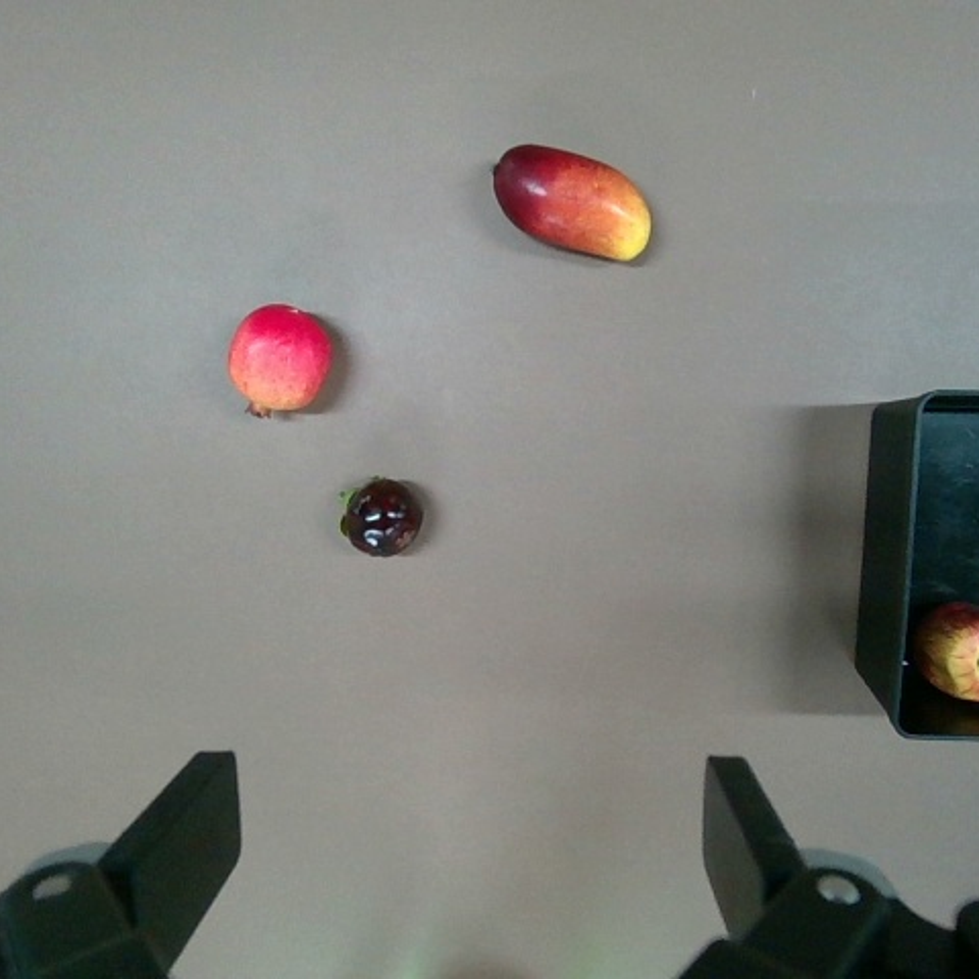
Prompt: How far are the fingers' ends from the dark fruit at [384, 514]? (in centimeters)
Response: 44.8cm

